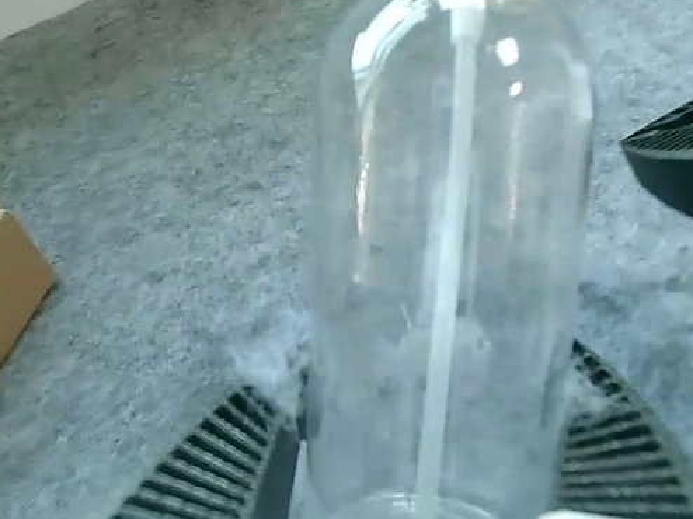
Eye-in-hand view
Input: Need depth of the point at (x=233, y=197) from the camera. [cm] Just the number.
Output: 27.1
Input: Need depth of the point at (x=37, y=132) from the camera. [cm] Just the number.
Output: 32.4
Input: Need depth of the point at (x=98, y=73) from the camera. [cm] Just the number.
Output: 35.1
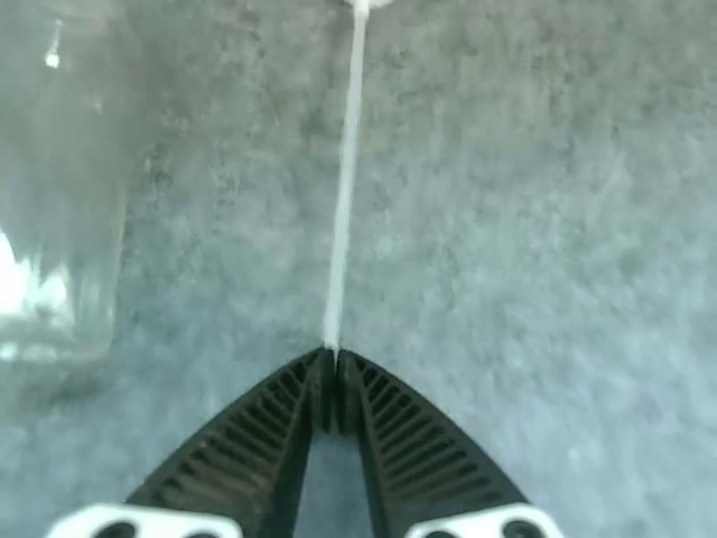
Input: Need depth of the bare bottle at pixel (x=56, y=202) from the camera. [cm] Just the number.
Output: 13.9
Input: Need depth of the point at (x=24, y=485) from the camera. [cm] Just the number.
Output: 11.9
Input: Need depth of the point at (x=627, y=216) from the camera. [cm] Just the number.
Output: 13.1
